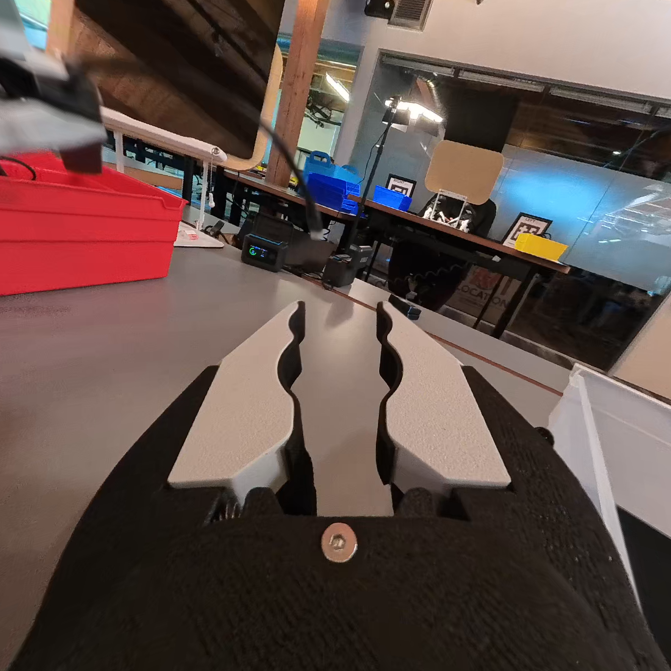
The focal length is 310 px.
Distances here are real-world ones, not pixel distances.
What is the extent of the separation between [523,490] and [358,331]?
0.39m

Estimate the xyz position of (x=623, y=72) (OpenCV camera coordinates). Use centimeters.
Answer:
(257.2, -235.2, 263.8)

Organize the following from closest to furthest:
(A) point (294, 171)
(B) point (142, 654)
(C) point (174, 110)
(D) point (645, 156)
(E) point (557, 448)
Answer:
(B) point (142, 654) < (E) point (557, 448) < (A) point (294, 171) < (C) point (174, 110) < (D) point (645, 156)

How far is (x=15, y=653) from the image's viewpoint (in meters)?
0.11

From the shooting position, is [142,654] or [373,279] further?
[373,279]

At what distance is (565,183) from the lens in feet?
10.09

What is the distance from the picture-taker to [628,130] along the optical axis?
2801 millimetres

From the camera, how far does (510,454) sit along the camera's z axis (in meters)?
0.07

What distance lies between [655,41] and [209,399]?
4457 mm

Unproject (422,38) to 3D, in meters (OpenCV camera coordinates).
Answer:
(0.931, -3.170, 3.197)

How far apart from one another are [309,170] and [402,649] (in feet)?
8.28

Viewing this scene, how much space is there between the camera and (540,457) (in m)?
0.07

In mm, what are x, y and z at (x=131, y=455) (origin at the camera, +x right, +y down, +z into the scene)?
(-46, 27, 70)

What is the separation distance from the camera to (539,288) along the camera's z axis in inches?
135.01

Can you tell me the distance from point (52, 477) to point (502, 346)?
0.64m

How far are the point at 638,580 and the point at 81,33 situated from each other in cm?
90.0

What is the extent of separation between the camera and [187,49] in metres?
0.51

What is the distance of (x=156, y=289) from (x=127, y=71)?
40.9cm

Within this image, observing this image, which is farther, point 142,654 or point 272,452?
point 272,452

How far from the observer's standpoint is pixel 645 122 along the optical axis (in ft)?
8.96

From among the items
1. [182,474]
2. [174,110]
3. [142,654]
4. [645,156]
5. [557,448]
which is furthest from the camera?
[645,156]

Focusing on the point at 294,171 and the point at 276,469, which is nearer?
the point at 276,469

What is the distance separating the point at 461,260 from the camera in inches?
64.58
